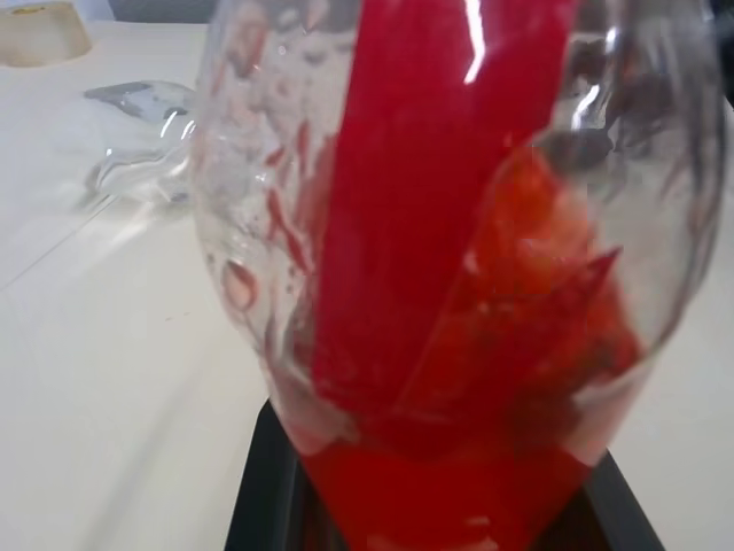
Find the depth of pixel x=668, y=470. No need to be exact.

15 centimetres

Of pixel x=179, y=343 and pixel x=166, y=222, which has the smaller depth?

pixel x=179, y=343

Tell me the distance from the viewpoint to pixel x=638, y=287. No need to be exact.

15 centimetres

If you measured straight from pixel x=94, y=363 to pixel x=165, y=321 with a ruler, what would you get? No need to be exact.

3 centimetres

Is pixel x=165, y=321 nearer the camera than pixel x=198, y=408 is?

no

What is the direct line distance between pixel x=198, y=408 and pixel x=179, y=343? No need to be exact.

4 centimetres

does the camera sit more than 40 centimetres from pixel x=94, y=363

no

